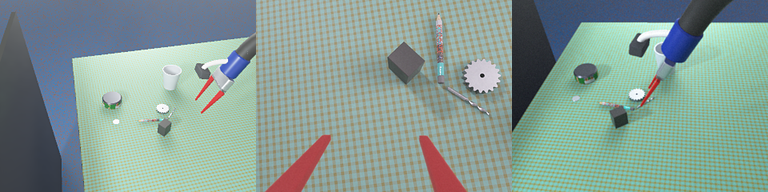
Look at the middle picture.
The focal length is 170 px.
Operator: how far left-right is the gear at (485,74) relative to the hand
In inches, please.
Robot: right by 6.2 inches
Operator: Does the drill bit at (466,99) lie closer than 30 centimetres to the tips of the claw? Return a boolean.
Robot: true
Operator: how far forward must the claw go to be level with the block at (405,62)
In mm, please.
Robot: 136 millimetres
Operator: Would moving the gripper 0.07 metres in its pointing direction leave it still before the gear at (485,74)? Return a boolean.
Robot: true
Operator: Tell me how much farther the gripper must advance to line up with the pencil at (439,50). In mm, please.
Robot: 185 millimetres
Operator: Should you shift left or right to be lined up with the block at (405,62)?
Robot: right
